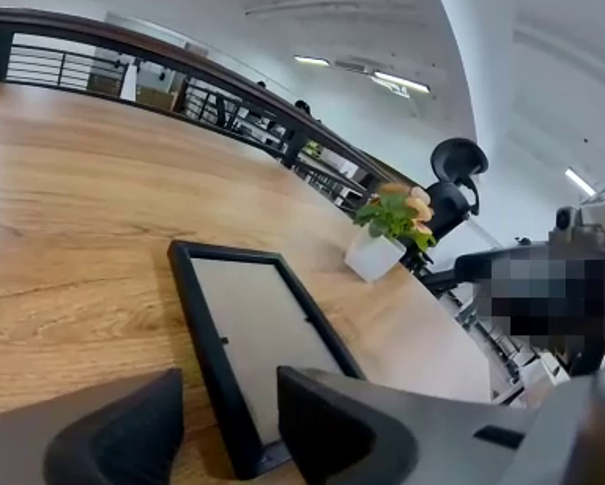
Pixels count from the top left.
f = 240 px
Depth order question: does the surface at 73,203 come after the surface at 52,118 going away from the camera? Reply YES or NO.
Answer:
NO.
What depth would a depth sensor at the camera report for the surface at 375,304 in centimetres?
Answer:
31.4 cm.
Please tell me the depth of the surface at 254,46 as seen from the camera. (Unit: centimetres)
Answer:
488.0 cm.
How far is the surface at 218,73 from where the picture was taken in centimetres?
Answer:
72.3 cm.
